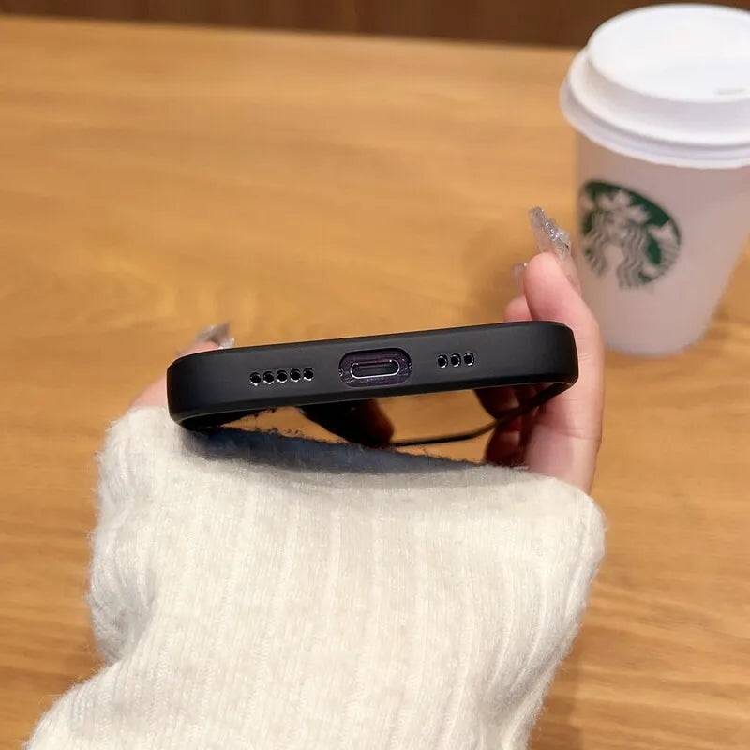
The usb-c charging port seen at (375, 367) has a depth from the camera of 23.3 centimeters.
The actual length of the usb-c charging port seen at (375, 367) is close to 1.3 centimeters.
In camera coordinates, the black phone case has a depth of 23.2 centimeters.
